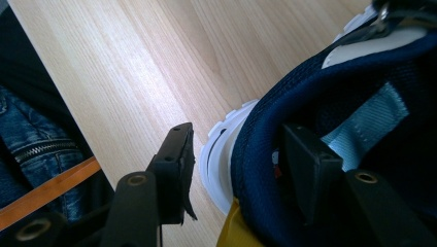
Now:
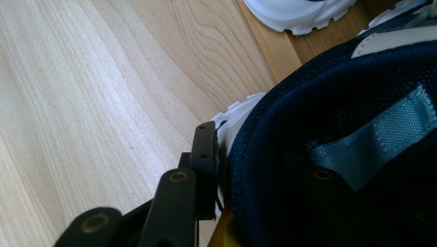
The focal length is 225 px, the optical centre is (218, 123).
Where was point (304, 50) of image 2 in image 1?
out of view
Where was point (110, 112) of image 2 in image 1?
out of view
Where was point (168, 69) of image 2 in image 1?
out of view
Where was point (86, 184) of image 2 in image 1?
[233, 24]
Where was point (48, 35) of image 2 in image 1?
out of view
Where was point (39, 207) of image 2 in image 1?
[191, 53]
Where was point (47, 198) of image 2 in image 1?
[198, 43]
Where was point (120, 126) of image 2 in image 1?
out of view
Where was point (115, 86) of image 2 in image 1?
out of view
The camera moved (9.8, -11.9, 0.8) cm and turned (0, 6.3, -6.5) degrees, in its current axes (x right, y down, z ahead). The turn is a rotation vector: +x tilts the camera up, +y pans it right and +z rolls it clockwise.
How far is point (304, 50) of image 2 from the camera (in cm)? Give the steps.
In image 1: out of view, so can't triangulate
Depth by eye ≈ 16.0 cm
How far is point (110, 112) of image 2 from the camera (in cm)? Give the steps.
In image 1: out of view, so can't triangulate
Depth by eye ≈ 16.3 cm
